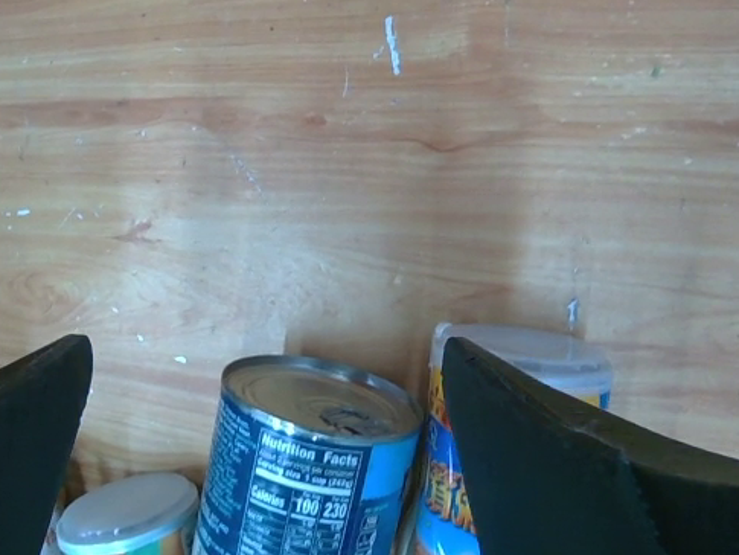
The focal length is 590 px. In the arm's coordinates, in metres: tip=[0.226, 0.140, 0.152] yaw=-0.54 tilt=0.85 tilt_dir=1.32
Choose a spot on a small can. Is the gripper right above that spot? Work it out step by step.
Small can: pixel (127, 532)
Spot straight below the gripper: (364, 300)
Offset right in the picture ≈ -0.095 m
Offset up in the picture ≈ -0.101 m
Picture right, in the arm's axes = (cos(yaw), sin(yaw)) = (cos(-0.54), sin(-0.54)) = (0.858, -0.514)
Picture up, in the arm's axes = (-sin(yaw), cos(yaw)) = (0.514, 0.858)
Move = offset right · picture right + offset up · picture up = -0.095 · (0.858, -0.514) + (-0.101) · (0.514, 0.858) = (-0.133, -0.038) m
New position = tip + move = (0.226, 0.140) + (-0.133, -0.038) = (0.093, 0.102) m
Length of the move = √((-0.133)² + (-0.038)²) = 0.138 m
Lined up (within 0.02 m)? 0.138 ≥ 0.02, so no
